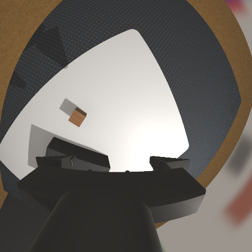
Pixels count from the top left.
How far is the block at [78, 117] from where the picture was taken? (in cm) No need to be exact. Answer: 22 centimetres.
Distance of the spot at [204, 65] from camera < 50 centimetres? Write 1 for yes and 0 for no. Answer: 1
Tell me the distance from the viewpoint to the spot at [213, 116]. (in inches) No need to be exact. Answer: 15 inches.
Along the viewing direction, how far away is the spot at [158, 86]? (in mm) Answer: 270 millimetres.
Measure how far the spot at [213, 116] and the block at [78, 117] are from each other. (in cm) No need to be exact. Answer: 49 centimetres.
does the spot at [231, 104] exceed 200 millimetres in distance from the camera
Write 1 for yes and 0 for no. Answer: 1
